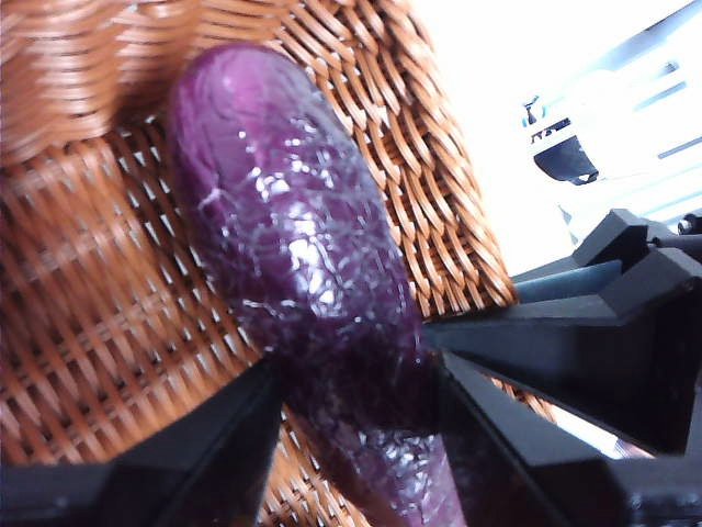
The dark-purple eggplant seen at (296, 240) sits 10 centimeters from the camera.
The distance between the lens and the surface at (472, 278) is 18 centimeters.
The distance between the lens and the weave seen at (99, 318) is 15 centimeters.
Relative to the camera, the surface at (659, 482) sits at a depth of 5 centimeters.
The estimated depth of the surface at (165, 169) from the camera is 17 centimeters.
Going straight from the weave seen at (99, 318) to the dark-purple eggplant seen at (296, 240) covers 9 centimeters.
